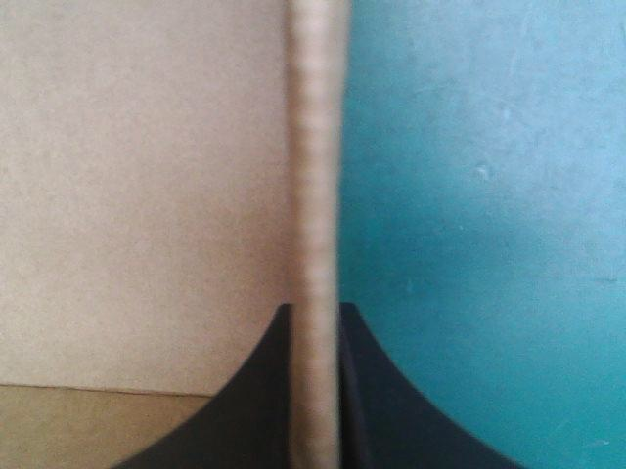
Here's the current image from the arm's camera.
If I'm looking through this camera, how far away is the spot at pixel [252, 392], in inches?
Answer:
Looks like 3 inches.
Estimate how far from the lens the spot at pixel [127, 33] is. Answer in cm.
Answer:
About 14 centimetres from the camera.
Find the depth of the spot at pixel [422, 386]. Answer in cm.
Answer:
It's roughly 16 centimetres from the lens.
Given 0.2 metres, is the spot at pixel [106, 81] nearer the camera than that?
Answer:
yes
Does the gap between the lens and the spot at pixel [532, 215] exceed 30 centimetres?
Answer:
no
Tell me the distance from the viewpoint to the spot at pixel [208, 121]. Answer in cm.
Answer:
The spot at pixel [208, 121] sits about 15 centimetres away.
